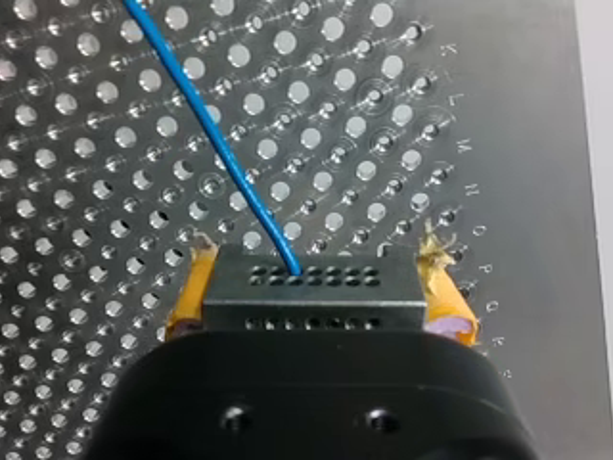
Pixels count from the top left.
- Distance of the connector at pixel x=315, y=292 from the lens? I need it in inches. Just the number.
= 4.4
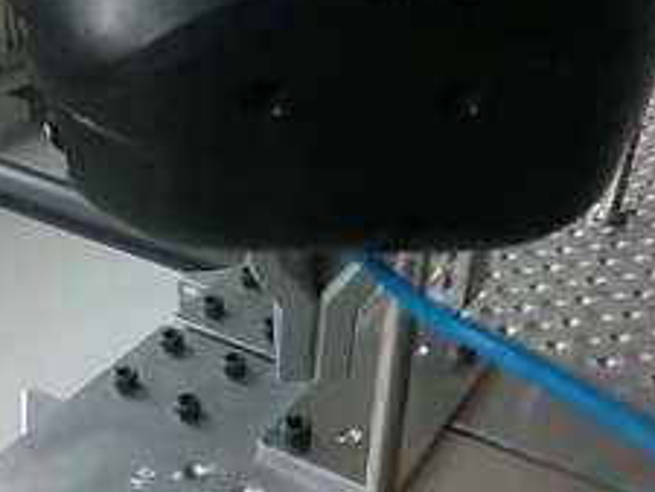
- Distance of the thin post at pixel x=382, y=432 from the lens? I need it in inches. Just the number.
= 8.8
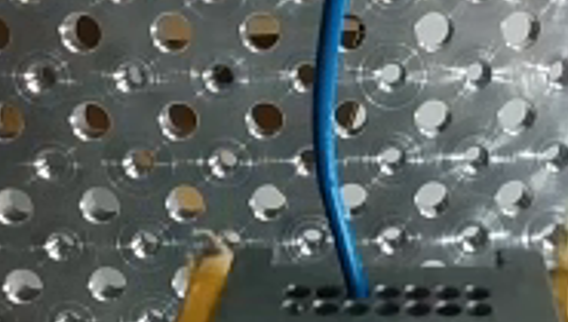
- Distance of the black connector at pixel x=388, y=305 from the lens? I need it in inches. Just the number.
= 4.5
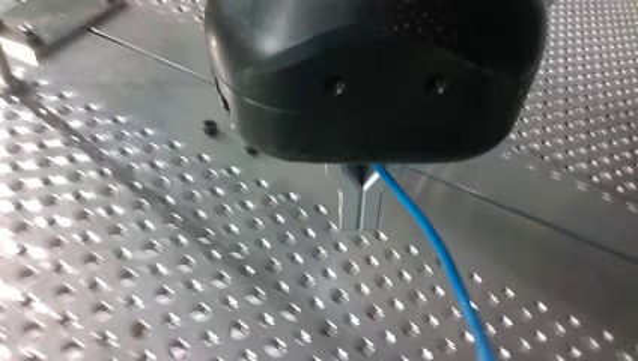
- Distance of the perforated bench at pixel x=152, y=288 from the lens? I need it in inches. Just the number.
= 9.0
